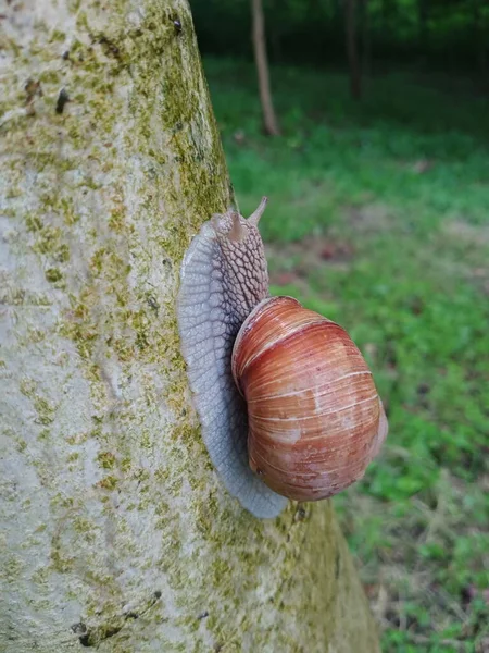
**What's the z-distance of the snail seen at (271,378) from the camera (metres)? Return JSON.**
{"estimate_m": 0.18}

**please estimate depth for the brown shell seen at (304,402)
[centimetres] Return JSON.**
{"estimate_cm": 18}

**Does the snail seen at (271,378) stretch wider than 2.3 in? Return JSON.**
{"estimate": false}

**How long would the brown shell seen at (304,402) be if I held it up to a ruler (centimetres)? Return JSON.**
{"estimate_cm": 4}

